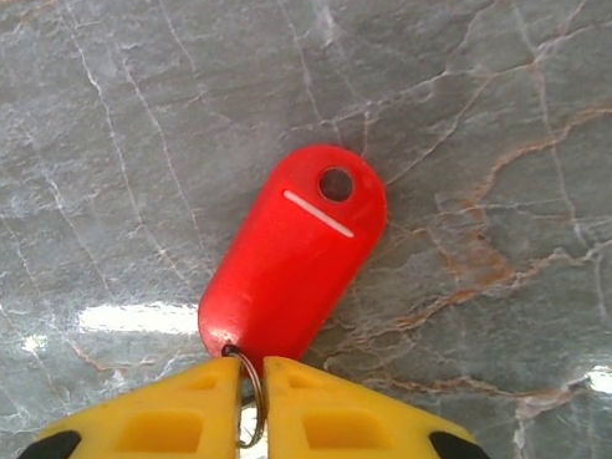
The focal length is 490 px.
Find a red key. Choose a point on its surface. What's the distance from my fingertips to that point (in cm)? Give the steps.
Where the fingertips would meet: at (254, 379), depth ≈ 9.3 cm
Red key: at (297, 255), depth ≈ 8.3 cm
Ahead = object depth − fingertip depth = 8.3 − 9.3 = -1.0 cm
Right of the fingertips ≈ 0.7 cm
Down from the fingertips ≈ -2.5 cm
Distance = √(ahead² + right² + down²) = √((-1.0)² + 0.7² + (-2.5)²) = 2.8 cm
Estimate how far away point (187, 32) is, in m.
0.09
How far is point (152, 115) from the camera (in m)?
0.09
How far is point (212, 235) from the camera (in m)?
0.09
